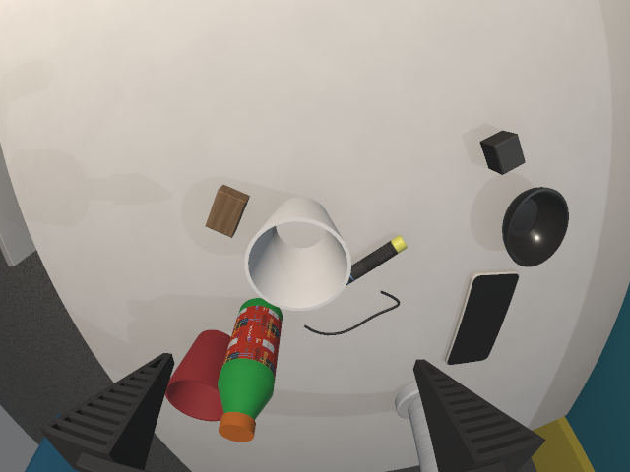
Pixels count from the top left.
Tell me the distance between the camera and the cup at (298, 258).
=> 31.3 cm
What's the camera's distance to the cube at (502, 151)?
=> 25.9 cm
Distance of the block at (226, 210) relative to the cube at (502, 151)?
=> 27.1 cm
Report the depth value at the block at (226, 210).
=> 29.2 cm
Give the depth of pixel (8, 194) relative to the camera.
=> 83.1 cm
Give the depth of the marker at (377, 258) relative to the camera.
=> 32.2 cm
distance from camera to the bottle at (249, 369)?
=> 25.8 cm
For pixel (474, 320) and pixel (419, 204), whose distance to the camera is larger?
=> pixel (474, 320)
